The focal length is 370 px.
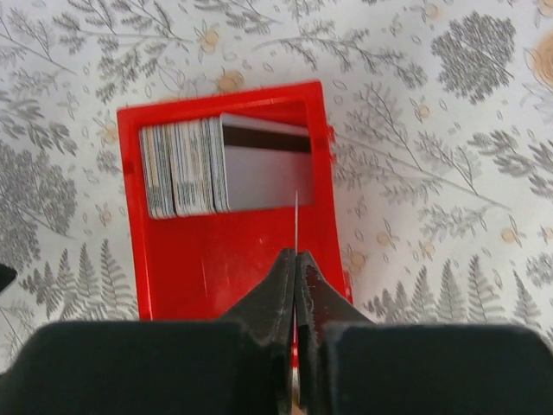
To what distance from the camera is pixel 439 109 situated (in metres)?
0.262

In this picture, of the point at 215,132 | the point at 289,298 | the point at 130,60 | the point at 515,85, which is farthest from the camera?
the point at 130,60

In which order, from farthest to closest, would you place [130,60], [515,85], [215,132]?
[130,60] > [515,85] > [215,132]

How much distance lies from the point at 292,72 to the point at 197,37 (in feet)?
0.261

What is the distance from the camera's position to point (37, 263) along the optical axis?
32.0 centimetres

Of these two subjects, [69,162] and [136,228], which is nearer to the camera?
[136,228]

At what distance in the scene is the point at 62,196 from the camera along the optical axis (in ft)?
1.033

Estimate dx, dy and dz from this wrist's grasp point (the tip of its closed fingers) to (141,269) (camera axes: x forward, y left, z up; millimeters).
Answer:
(69, 85, -15)

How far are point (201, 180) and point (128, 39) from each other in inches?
6.43

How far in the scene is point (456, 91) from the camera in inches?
10.21

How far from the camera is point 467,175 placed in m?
0.259

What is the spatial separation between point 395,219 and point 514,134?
102 mm

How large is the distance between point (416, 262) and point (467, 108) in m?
0.116

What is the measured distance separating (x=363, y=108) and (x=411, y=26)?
0.068 meters

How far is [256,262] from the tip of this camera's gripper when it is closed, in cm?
13.9

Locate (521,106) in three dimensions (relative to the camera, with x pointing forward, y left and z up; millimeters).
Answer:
(252, -173, 71)

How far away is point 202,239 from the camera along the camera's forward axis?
281 millimetres

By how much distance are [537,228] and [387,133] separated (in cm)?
12.6

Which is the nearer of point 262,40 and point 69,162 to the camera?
point 262,40

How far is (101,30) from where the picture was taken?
0.306 metres

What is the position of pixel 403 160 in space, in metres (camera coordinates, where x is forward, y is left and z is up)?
(0.267, -0.092, 0.034)

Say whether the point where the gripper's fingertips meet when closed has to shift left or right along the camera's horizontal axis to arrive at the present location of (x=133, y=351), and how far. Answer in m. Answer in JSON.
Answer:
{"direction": "left", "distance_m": 0.020}

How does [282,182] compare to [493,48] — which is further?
[493,48]

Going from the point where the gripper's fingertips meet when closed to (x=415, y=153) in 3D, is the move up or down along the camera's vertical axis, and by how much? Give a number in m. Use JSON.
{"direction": "up", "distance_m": 0.059}

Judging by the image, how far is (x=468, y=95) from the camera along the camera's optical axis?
258 mm

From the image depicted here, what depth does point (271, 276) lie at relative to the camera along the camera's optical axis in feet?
0.364

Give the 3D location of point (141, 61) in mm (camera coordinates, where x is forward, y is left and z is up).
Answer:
(300, 106, 115)
